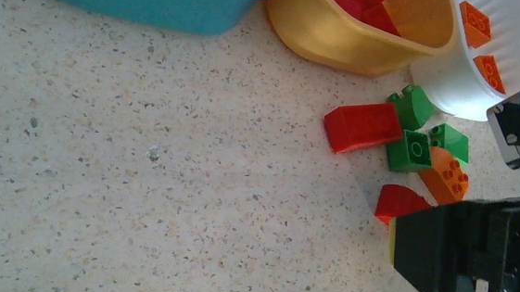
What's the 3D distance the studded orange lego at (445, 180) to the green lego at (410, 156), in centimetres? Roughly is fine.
5 centimetres.
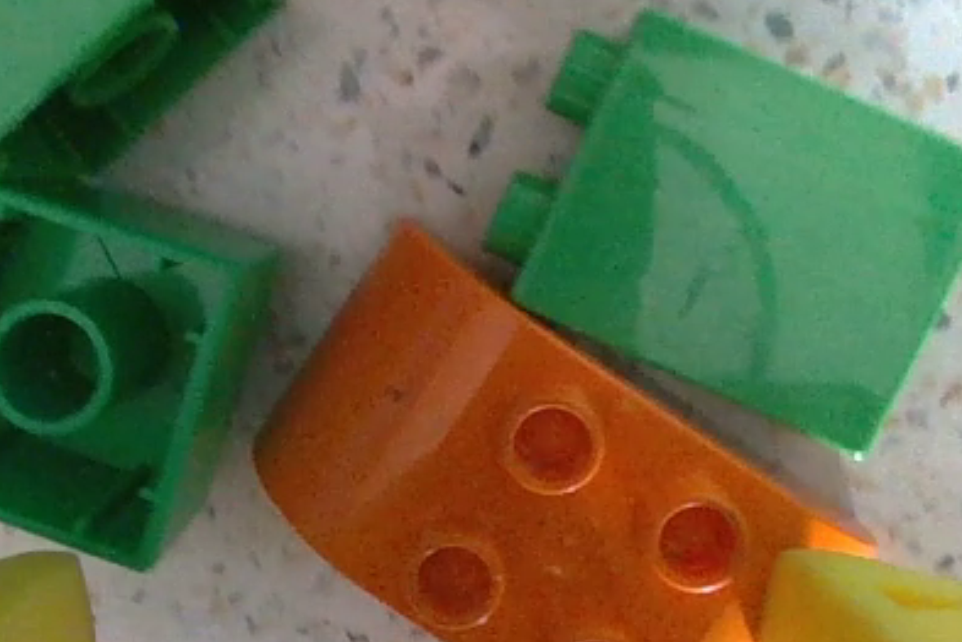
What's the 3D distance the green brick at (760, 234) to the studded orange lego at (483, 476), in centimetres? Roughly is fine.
4 centimetres.
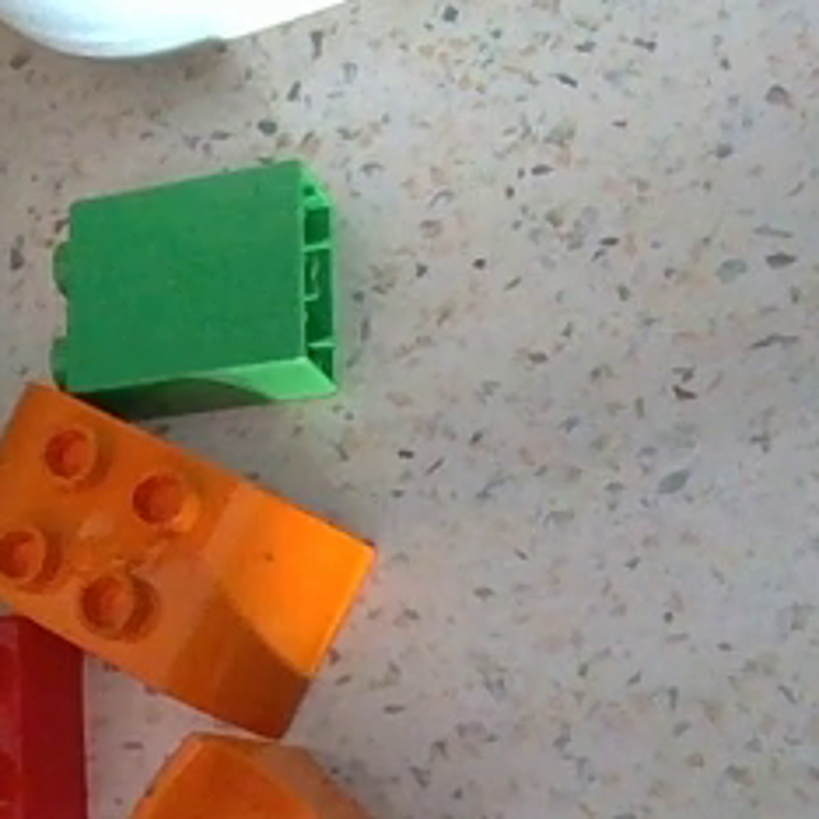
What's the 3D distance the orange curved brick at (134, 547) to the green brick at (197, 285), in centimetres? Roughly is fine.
4 centimetres.
